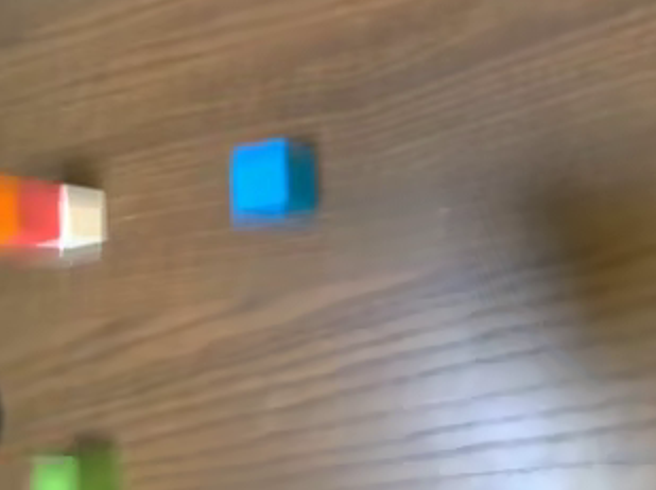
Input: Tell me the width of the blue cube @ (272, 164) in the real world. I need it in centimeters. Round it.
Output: About 3 cm.
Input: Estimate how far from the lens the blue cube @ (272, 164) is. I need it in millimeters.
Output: About 276 mm.
